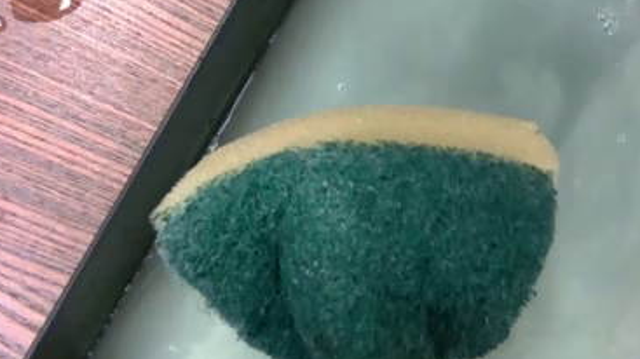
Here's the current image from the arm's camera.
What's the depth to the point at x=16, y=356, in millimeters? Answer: 175 mm
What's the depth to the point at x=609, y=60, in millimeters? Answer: 180 mm
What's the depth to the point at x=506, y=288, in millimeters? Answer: 74 mm
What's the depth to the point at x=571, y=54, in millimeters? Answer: 180 mm
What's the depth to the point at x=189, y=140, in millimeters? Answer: 154 mm
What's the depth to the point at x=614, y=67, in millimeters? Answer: 181 mm
